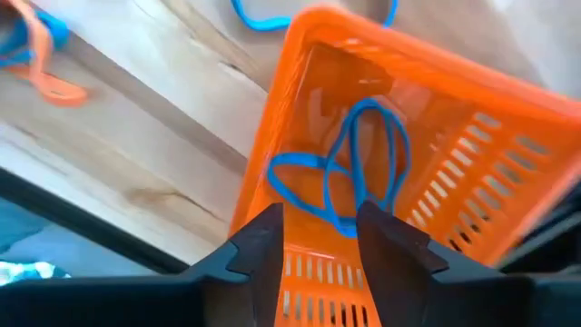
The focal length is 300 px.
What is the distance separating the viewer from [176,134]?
0.510 ft

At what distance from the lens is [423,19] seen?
0.129 m

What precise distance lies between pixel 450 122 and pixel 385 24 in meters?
0.061

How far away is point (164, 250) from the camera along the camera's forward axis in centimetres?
19.9

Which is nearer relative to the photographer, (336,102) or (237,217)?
(237,217)

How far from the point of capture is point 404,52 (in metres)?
0.083

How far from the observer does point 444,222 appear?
0.152m

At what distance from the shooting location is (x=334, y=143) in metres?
0.157

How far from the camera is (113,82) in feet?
0.462

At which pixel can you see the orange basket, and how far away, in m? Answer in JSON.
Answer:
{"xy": [398, 108], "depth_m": 0.148}

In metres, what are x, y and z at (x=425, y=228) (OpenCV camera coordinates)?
(0.072, 0.036, 0.164)

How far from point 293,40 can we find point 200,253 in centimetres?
16.8

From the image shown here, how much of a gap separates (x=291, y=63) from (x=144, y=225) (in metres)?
0.157

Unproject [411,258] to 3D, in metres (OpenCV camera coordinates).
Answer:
(0.025, 0.021, 0.065)

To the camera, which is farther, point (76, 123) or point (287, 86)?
point (76, 123)

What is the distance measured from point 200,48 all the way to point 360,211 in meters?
0.101

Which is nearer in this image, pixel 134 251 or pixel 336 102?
pixel 336 102

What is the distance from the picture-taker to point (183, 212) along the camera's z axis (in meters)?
0.182
